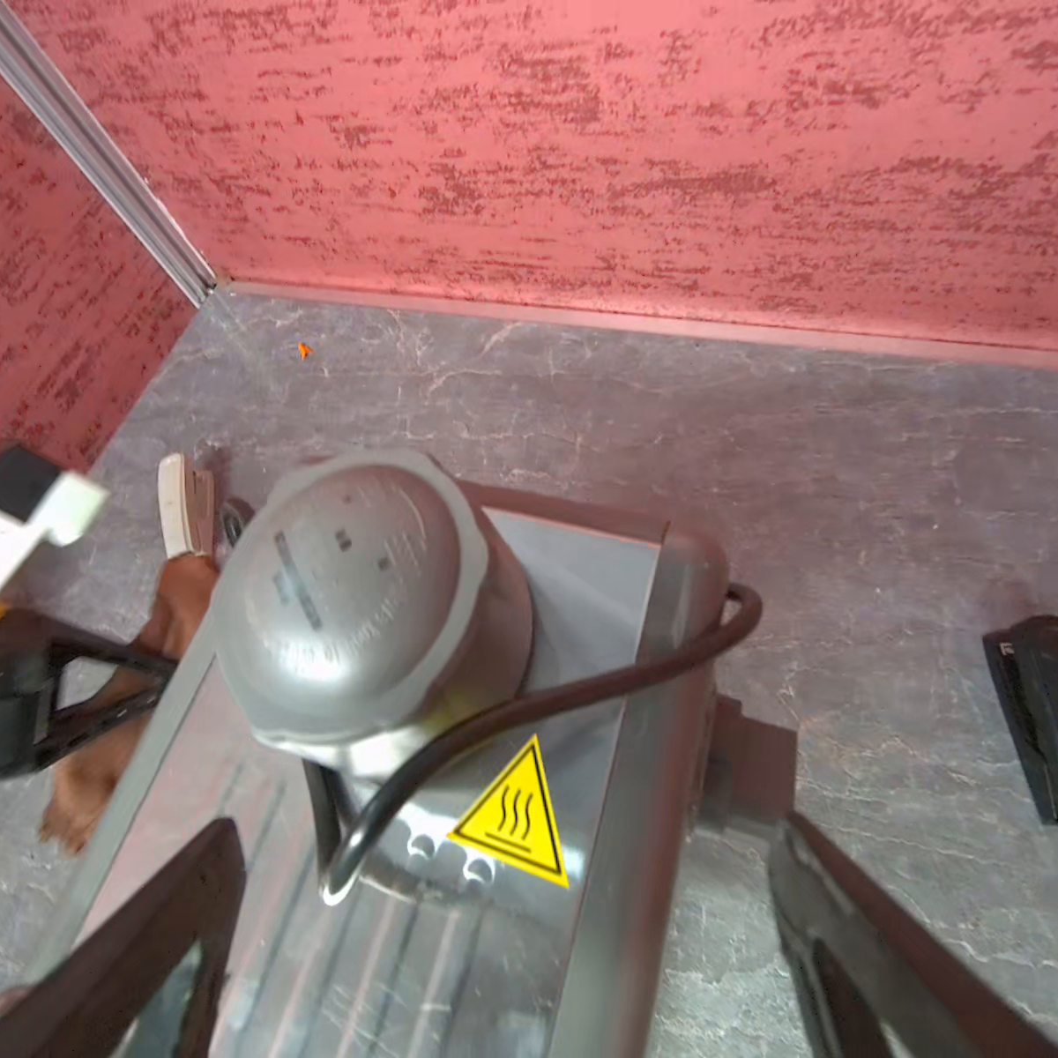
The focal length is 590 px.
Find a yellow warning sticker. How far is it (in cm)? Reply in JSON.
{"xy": [510, 828], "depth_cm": 15.0}
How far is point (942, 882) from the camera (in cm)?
33.4
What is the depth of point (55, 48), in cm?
58.8
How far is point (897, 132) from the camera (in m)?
0.384
